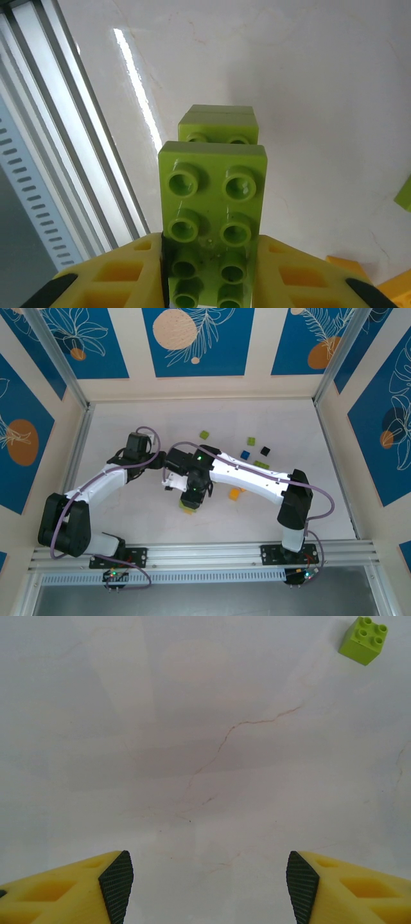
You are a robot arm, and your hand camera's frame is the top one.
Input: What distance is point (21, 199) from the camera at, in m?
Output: 0.280 m
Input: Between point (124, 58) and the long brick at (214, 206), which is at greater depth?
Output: point (124, 58)
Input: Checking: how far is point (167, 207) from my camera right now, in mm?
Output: 80 mm
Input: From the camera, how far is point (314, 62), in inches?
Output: 8.1 in
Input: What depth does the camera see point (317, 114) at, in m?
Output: 0.217 m
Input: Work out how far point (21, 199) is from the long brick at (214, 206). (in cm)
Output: 29.1 cm
